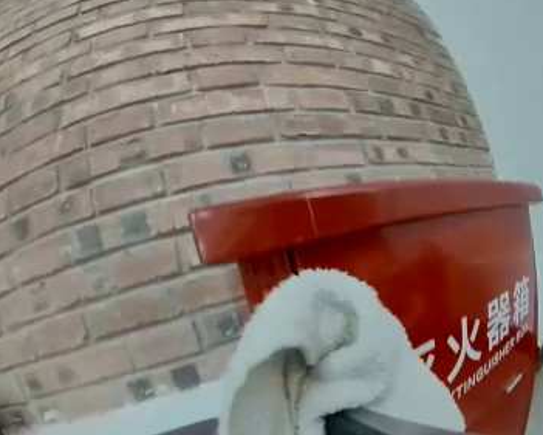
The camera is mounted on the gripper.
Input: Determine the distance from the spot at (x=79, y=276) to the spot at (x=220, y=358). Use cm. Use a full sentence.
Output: The direct distance between the spot at (x=79, y=276) and the spot at (x=220, y=358) works out to 26 cm.
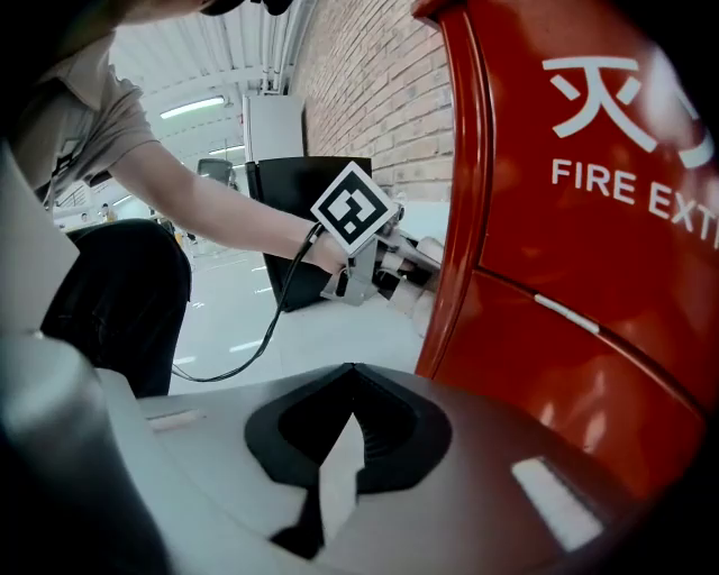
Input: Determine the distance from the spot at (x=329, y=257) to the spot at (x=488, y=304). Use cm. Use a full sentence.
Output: The direct distance between the spot at (x=329, y=257) and the spot at (x=488, y=304) works out to 17 cm.
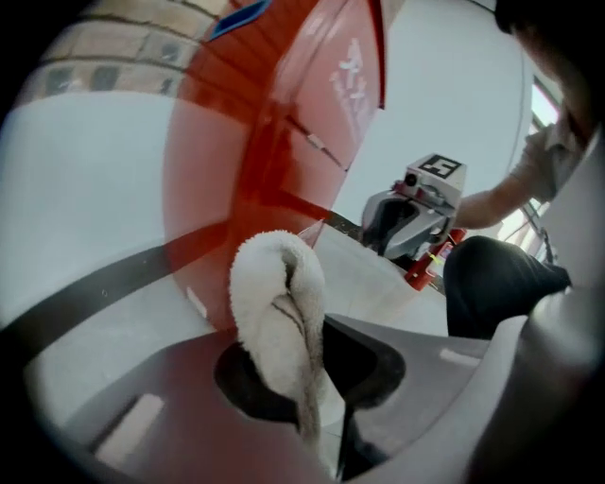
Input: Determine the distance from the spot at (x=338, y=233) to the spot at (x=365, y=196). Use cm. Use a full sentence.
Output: The direct distance between the spot at (x=338, y=233) and the spot at (x=365, y=196) works out to 28 cm.
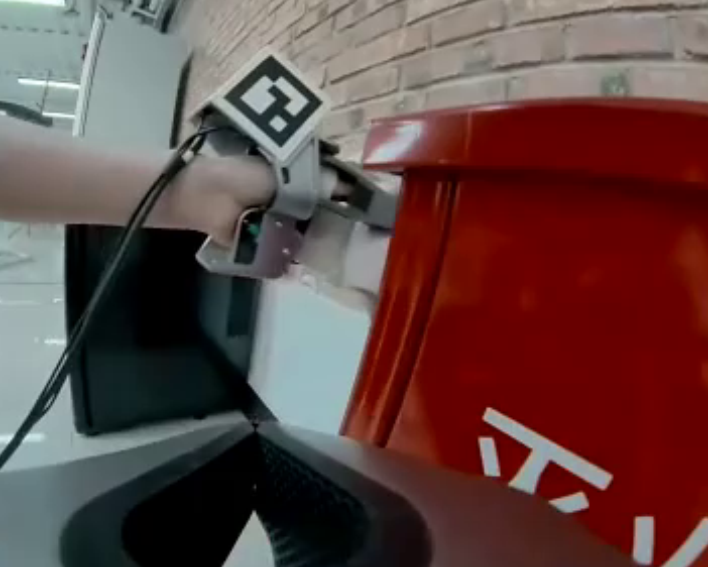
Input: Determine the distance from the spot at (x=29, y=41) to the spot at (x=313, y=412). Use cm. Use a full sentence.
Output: The direct distance between the spot at (x=29, y=41) and the spot at (x=313, y=412) works out to 579 cm.
